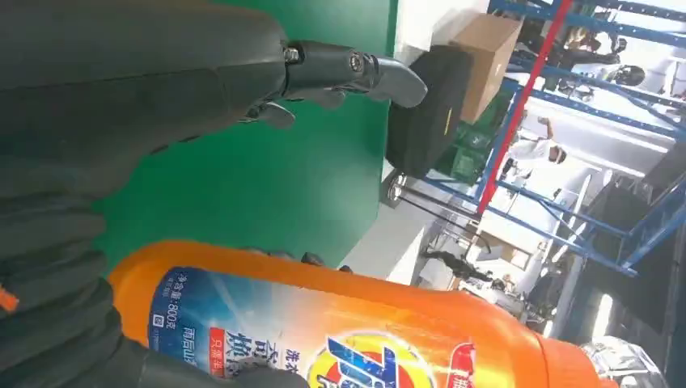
camera range to the point at 235,242	488 millimeters
camera range to the point at 354,99	596 millimeters
straight-line distance the point at 235,242 to the point at 354,99	307 millimeters
